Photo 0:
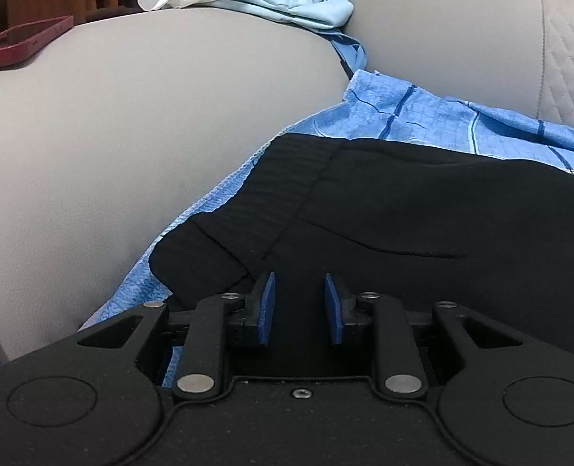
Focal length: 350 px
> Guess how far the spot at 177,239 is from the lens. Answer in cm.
17.4 cm.
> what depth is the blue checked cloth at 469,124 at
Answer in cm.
40.3 cm.
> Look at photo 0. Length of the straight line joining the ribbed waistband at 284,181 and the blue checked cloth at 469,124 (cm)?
33.0 cm.
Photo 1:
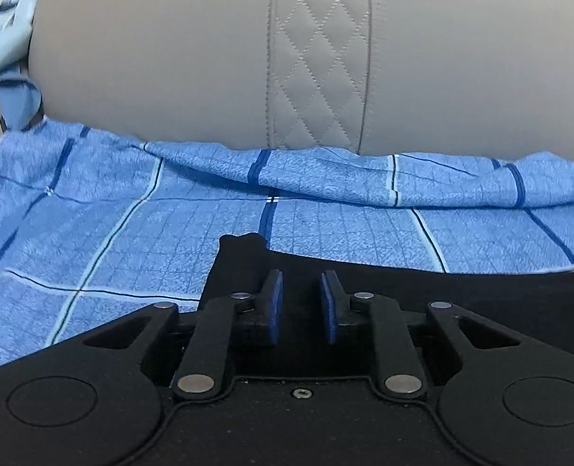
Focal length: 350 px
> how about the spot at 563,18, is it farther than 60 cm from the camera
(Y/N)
N.
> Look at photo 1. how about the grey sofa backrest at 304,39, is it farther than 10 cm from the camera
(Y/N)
Y.
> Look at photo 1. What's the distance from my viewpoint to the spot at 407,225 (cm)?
22.8 cm.
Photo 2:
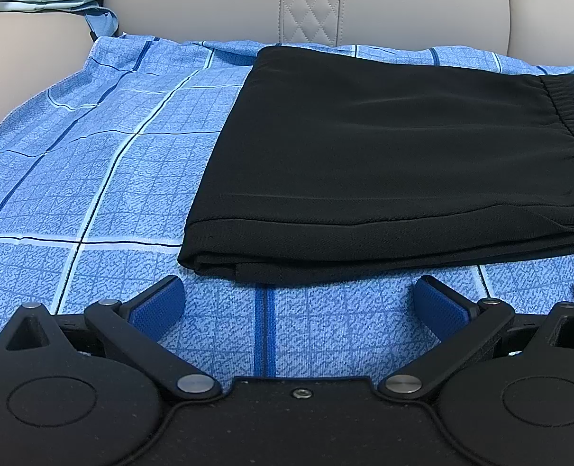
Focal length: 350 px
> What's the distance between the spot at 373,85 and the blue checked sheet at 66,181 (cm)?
24.8 cm.
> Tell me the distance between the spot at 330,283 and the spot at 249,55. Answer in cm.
37.8 cm.
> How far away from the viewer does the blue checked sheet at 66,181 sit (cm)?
21.5 cm.
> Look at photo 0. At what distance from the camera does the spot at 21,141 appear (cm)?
16.2 cm.
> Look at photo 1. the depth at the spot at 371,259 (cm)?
20.2 cm.
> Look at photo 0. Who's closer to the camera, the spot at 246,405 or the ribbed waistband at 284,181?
The spot at 246,405.
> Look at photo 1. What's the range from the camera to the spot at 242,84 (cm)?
27.7 cm.
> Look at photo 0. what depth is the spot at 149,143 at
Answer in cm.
22.7 cm.
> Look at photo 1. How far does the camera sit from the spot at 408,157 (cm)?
27.2 cm.
